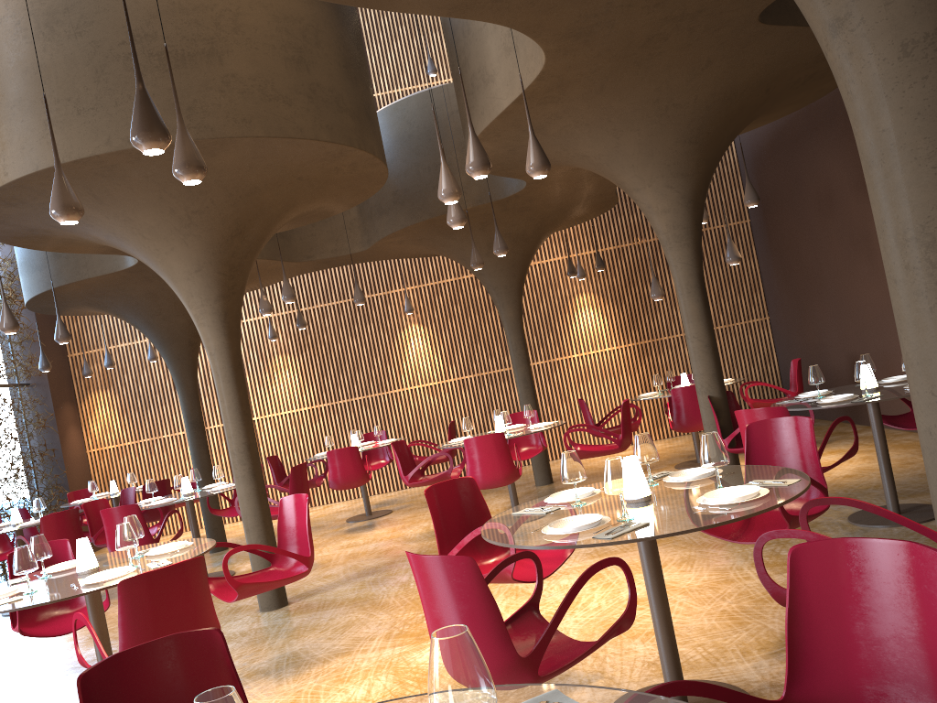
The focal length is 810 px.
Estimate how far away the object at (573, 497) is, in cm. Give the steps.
Edges: (543, 501), (601, 491)
Real size ≈ 33.3 cm
Size in pixels = √((601 − 543)² + (501 − 491)²) = 59 px
Distance from the camera = focal length × real size ÷ size in pixels = 810 × 33.3 ÷ 59 = 457.2 cm
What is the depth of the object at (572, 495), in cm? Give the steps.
Edges: (546, 502), (598, 489)
Real size ≈ 31.1 cm
Size in pixels = √((598 − 546)² + (502 − 489)²) = 54 px
Distance from the camera = focal length × real size ÷ size in pixels = 810 × 31.1 ÷ 54 = 466.5 cm
